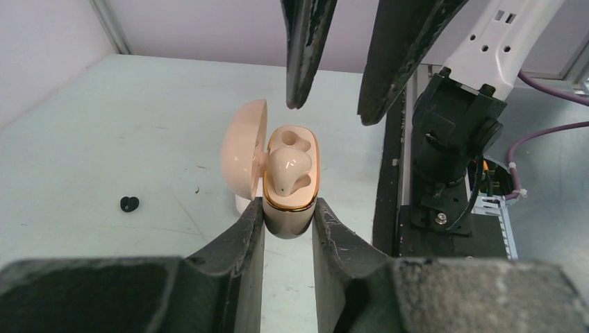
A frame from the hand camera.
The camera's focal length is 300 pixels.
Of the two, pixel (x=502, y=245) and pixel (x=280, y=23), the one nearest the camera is pixel (x=502, y=245).
